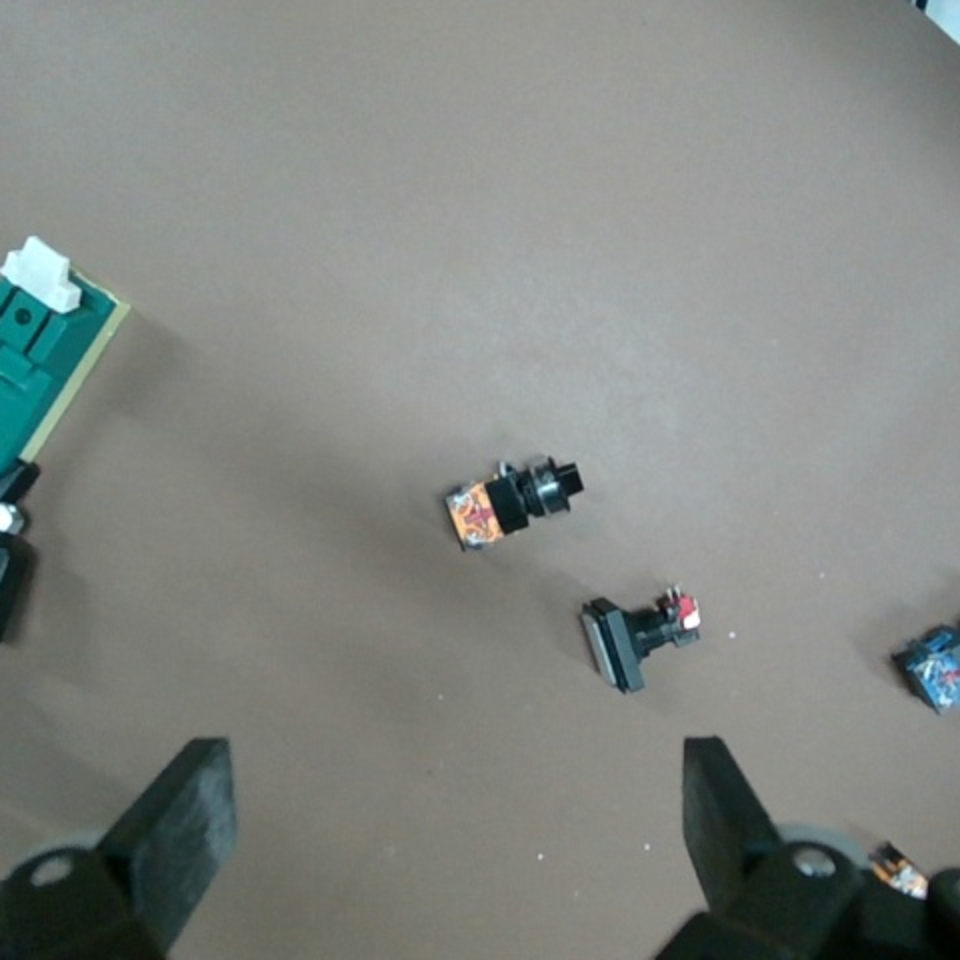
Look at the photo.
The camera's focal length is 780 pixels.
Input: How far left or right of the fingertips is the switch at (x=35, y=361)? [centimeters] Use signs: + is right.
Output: -23.6
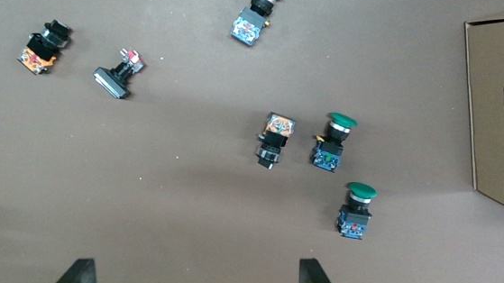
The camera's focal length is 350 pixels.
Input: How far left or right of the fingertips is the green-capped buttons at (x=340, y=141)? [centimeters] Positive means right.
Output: +18.4
